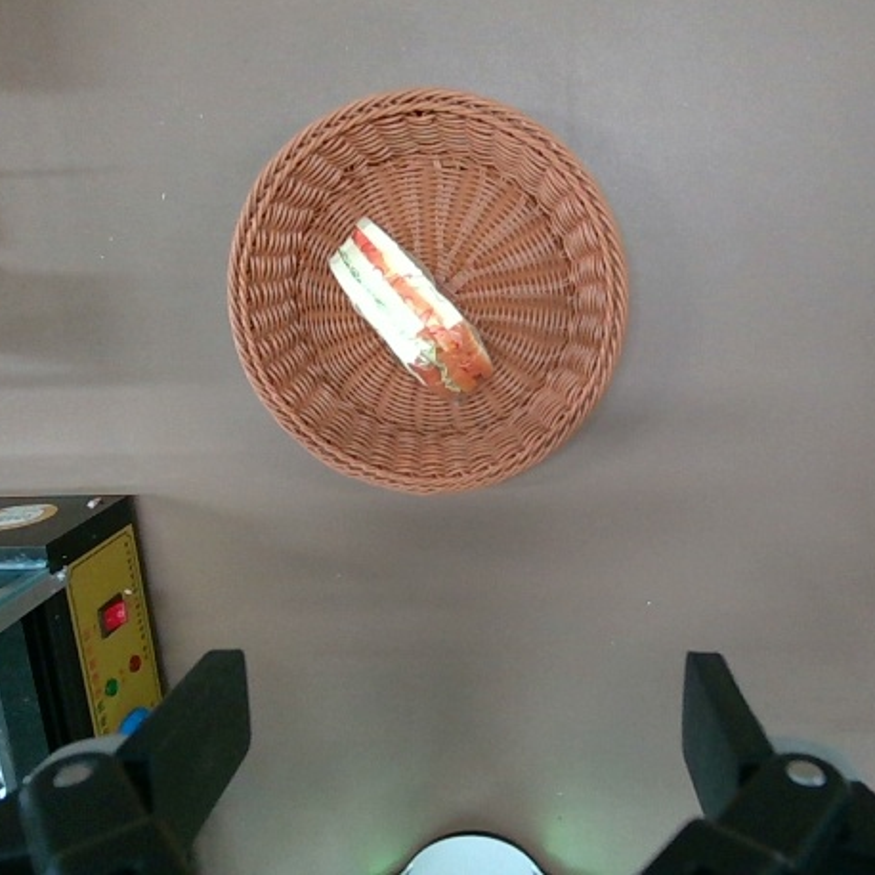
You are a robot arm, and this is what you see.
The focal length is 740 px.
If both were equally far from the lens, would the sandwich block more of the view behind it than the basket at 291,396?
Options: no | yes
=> no
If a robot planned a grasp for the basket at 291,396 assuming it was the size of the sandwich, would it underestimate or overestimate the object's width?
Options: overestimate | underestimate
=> underestimate
